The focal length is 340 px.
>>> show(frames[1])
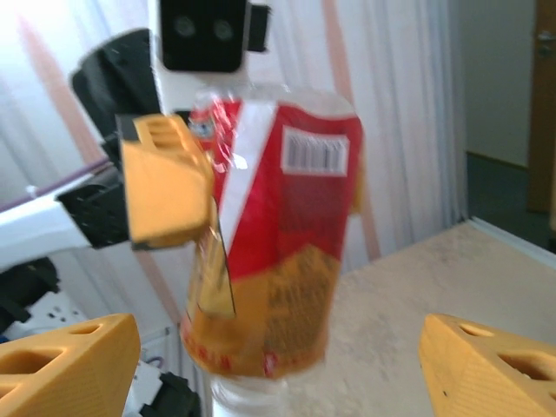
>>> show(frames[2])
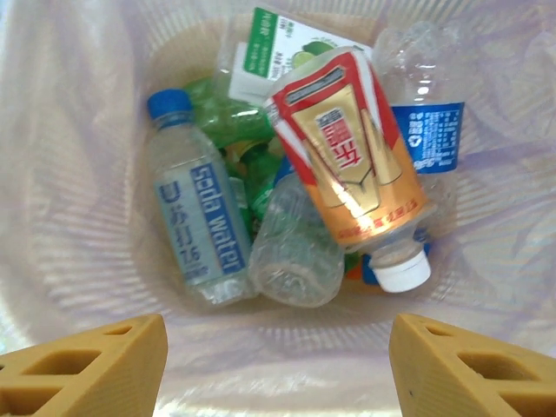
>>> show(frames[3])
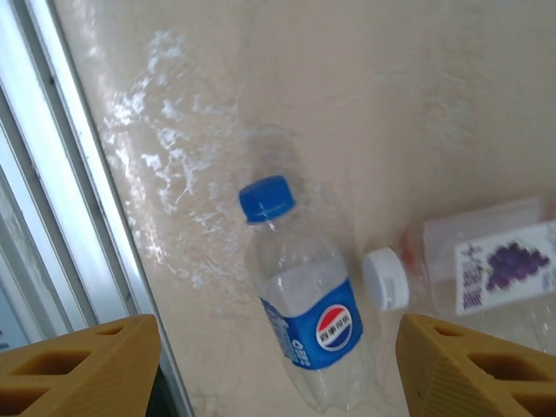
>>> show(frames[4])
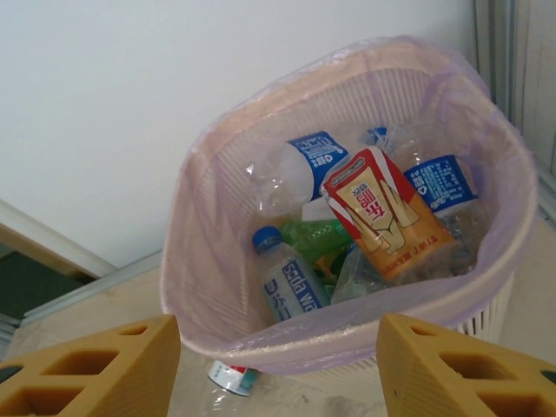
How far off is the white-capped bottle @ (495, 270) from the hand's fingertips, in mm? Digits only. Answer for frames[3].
186
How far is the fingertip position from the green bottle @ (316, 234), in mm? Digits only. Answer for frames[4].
301
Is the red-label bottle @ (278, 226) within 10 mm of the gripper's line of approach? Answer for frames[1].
No
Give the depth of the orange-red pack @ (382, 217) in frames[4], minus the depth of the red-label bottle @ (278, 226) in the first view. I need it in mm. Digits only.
146
